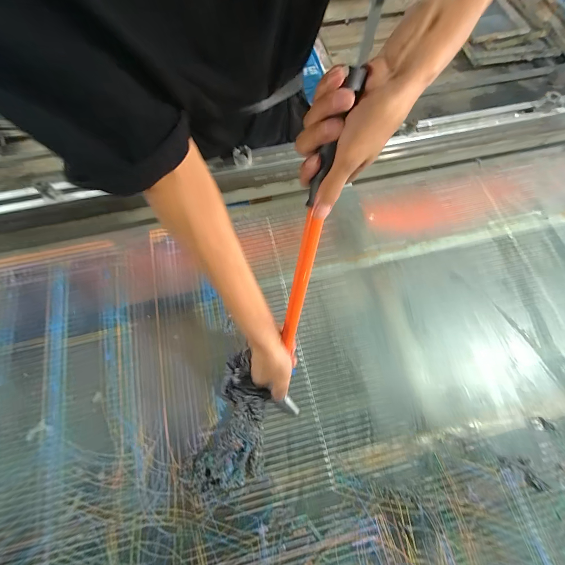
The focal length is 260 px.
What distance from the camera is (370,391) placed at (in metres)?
0.452

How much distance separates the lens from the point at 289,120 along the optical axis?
541 mm

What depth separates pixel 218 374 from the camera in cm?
45.1

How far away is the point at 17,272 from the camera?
1.689 ft

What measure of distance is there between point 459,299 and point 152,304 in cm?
59.0

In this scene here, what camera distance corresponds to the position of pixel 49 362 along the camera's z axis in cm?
45.3

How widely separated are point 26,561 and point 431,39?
2.534ft

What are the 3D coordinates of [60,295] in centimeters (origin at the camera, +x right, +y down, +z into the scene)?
(-42.4, 2.6, 49.8)

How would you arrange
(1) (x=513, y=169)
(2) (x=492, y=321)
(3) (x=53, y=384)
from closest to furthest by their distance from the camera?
(3) (x=53, y=384) → (2) (x=492, y=321) → (1) (x=513, y=169)

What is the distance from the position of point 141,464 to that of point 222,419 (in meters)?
0.138

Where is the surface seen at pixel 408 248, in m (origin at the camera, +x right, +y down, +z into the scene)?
(0.261, -0.070, 0.537)

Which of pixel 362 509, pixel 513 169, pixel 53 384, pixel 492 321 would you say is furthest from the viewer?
pixel 513 169

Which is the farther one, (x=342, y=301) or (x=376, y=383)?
(x=342, y=301)

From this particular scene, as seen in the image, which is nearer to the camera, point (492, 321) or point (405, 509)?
point (405, 509)

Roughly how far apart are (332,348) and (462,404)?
237 millimetres

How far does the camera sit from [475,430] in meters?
0.439

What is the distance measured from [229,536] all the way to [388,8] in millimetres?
1899

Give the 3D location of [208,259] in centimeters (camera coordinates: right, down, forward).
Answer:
(-8.7, -2.7, 30.8)

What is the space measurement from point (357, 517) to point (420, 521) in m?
0.096

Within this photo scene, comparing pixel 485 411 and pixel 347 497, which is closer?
pixel 347 497

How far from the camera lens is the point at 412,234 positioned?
549mm

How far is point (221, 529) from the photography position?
0.387 meters

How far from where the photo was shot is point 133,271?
517mm
